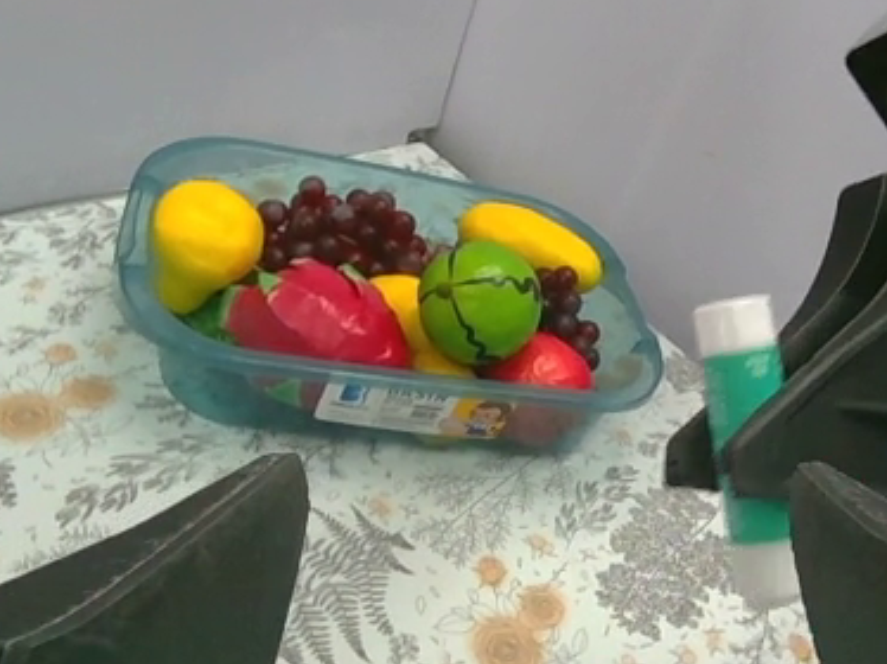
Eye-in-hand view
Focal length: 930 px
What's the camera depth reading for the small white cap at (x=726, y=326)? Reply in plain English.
The small white cap at (x=726, y=326) sits about 22.7 cm away.
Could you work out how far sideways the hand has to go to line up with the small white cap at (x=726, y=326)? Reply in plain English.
That's 4.3 cm right.
